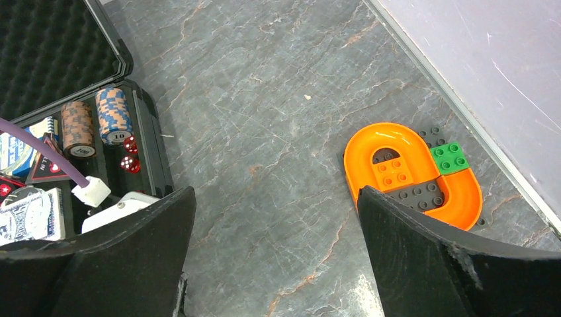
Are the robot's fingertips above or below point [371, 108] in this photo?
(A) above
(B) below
(B)

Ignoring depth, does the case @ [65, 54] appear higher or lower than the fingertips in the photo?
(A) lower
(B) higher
(B)

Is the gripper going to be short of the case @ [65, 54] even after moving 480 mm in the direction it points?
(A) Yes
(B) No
(B)

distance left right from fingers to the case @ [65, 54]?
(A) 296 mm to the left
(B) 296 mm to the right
(A)

